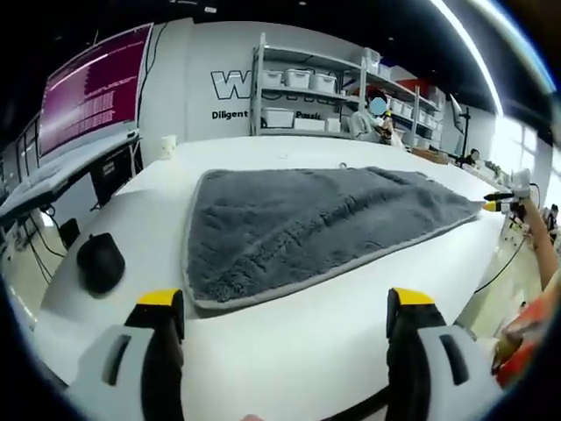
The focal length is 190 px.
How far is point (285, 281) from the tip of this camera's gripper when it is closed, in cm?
2.7

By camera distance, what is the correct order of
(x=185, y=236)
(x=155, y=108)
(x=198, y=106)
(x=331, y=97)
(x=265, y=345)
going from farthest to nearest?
(x=331, y=97) > (x=198, y=106) > (x=155, y=108) > (x=185, y=236) > (x=265, y=345)

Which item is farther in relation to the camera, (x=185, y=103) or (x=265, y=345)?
(x=185, y=103)

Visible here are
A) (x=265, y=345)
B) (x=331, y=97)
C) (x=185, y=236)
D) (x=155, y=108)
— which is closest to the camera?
(x=265, y=345)

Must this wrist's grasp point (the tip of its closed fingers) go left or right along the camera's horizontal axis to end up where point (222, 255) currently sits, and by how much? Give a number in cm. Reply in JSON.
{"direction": "left", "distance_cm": 5.7}

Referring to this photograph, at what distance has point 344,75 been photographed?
2.470 metres

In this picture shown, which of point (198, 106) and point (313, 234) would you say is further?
point (198, 106)

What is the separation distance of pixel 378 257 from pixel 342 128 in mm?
3168

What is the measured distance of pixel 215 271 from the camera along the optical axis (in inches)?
5.82

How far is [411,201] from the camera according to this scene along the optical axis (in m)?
0.308

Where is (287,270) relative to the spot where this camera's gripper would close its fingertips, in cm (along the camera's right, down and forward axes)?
(0.6, 0.3, 3.5)

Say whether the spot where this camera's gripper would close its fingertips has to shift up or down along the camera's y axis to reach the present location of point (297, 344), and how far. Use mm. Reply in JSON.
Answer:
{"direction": "down", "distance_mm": 42}

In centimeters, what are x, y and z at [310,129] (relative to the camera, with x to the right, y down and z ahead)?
(37.4, -115.0, 242.6)

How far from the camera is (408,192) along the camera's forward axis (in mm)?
332

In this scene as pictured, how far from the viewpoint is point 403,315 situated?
6.7cm

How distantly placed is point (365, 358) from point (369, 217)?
0.628 feet

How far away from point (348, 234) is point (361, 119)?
172.8 centimetres

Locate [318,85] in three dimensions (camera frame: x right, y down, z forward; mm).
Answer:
(441, -1608, 1958)

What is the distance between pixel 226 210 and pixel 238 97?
2.650 m

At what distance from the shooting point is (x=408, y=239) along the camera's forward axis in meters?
0.203

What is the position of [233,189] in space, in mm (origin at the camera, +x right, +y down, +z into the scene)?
(-86, -35, 305)

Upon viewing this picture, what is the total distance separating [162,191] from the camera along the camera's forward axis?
1.032 feet

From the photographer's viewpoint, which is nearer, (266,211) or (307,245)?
(307,245)

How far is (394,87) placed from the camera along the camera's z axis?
2371 mm

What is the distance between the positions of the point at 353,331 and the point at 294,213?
16.2 cm

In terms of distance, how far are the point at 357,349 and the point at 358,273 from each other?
0.081m

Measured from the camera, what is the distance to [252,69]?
2.099 meters
